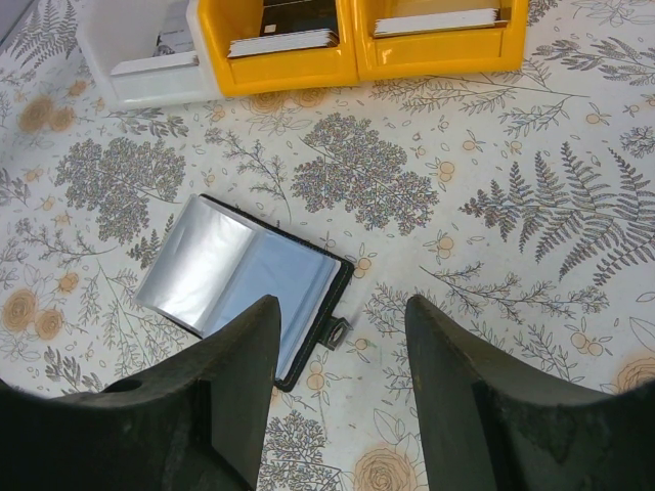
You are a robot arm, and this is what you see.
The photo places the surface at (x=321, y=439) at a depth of 30.0 centimetres.
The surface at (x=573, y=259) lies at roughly 28.6 centimetres from the camera.
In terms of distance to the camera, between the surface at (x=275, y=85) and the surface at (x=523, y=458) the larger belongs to the surface at (x=275, y=85).
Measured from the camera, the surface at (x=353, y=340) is 31.3 centimetres away.
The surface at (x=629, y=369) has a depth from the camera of 25.8 centimetres.
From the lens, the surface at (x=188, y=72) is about 37.9 centimetres away.
